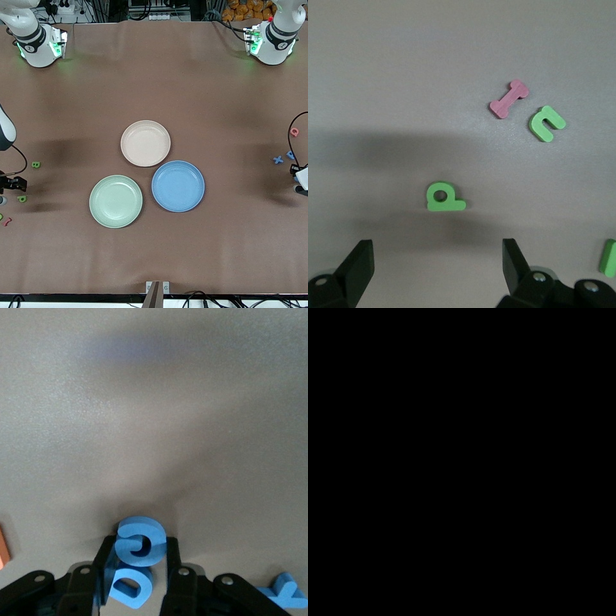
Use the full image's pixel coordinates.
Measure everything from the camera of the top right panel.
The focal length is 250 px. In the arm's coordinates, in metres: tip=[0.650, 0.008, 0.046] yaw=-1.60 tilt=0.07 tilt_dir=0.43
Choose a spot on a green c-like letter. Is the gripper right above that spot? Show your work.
Green c-like letter: at (538, 123)
Where the gripper would land: (443, 221)
Error right in the picture ≈ 0.079 m
Error up in the picture ≈ 0.083 m
Picture right, in the arm's axes = (cos(yaw), sin(yaw)) = (cos(-1.60), sin(-1.60)) = (-0.029, -1.000)
Picture up, in the arm's axes = (-sin(yaw), cos(yaw)) = (1.000, -0.029)
Move = error right × picture right + error up × picture up = 0.079 × (-0.029, -1.000) + 0.083 × (1.000, -0.029) = (0.081, -0.081) m
Goal = tip + move = (0.650, 0.008) + (0.081, -0.081) = (0.731, -0.073) m
Distance to move = √(0.081² + (-0.081)²) = 0.115 m
Lined up (within 0.02 m)? 0.115 ≥ 0.02, so no
